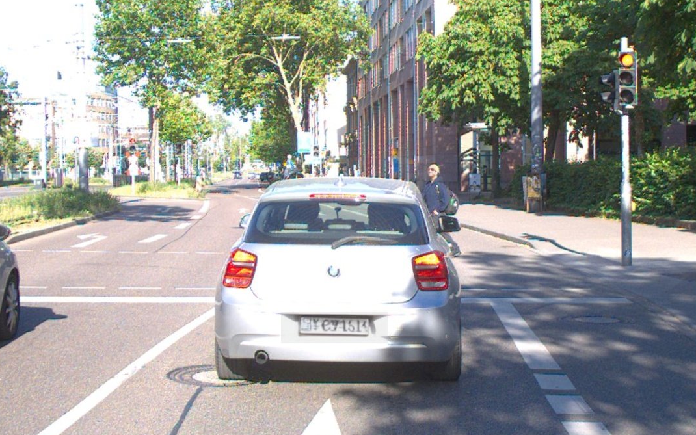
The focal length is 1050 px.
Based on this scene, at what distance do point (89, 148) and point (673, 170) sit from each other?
2480cm

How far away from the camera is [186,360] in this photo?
8.28m

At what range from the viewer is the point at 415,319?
6.93m

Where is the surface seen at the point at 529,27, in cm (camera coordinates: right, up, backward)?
(661, 660, -3800)

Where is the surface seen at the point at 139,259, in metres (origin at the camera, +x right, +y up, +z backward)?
(-3.51, -0.68, -17.78)

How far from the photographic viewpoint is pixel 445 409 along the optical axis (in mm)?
6863

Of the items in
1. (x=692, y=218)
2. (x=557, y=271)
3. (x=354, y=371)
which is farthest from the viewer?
(x=692, y=218)

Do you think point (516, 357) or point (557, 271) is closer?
point (516, 357)

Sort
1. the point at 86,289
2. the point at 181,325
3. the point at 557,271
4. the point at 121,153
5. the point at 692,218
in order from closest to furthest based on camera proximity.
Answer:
1. the point at 181,325
2. the point at 86,289
3. the point at 557,271
4. the point at 692,218
5. the point at 121,153

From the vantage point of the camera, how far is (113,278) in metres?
14.6

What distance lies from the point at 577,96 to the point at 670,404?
31057 millimetres

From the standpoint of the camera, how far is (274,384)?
24.0ft

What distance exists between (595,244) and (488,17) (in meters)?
18.6

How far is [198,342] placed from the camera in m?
9.04

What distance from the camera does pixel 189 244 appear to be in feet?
71.3

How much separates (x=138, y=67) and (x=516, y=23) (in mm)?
30162

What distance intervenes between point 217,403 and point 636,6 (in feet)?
71.1

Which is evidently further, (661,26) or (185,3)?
(185,3)

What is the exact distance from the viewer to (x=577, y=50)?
37.3 meters

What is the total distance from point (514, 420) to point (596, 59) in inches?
1052

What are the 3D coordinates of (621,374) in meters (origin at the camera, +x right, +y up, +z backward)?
(2.05, -1.12, -7.89)

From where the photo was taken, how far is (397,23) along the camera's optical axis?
3100 inches

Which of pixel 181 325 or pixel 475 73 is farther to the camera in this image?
pixel 475 73
